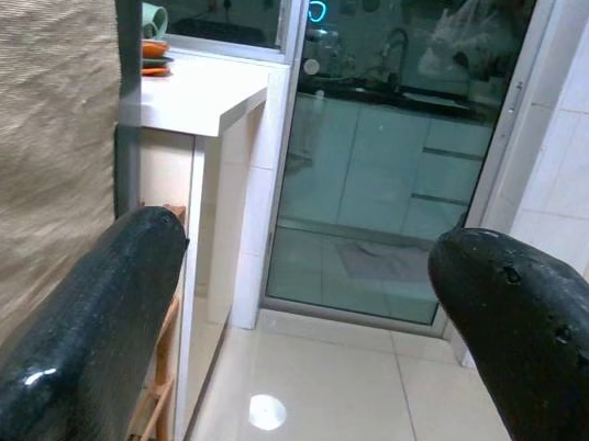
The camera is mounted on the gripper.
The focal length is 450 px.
Question: Tell me how far into the scene the spot at <155, 33> sits, measured from the camera.
[A] 200.3 cm [B] 91.8 cm
Answer: [B]

Question: What distance is there between the spot at <266, 80> and the spot at <102, 275>?
[A] 29.2 cm [B] 186.0 cm [C] 100.3 cm [D] 54.1 cm
Answer: [C]

Question: What distance is the spot at <266, 80> from the camera at?
[A] 322.0 cm [B] 101.2 cm [C] 180.6 cm [D] 56.8 cm
Answer: [B]

Question: I'd like to know which is nearer the camera: the spot at <540, 339> or the spot at <267, 111>.
[A] the spot at <540, 339> [B] the spot at <267, 111>
Answer: [A]

Question: Depth reading at the spot at <9, 199>?
[A] 17.6 cm [B] 29.7 cm
Answer: [B]

Question: Estimate depth: the spot at <566, 2>.
[A] 96.3 cm [B] 192.1 cm [C] 24.2 cm [D] 48.2 cm
Answer: [A]

Question: Can you tell how far the spot at <102, 275> is from the camera?
[A] 28.7 cm [B] 13.9 cm [C] 6.7 cm [D] 59.2 cm
Answer: [C]

Question: Based on this photo, what's the distance between the spot at <155, 33> and the spot at <267, 111>?
[A] 29.5 cm [B] 14.8 cm [C] 59.0 cm
Answer: [A]

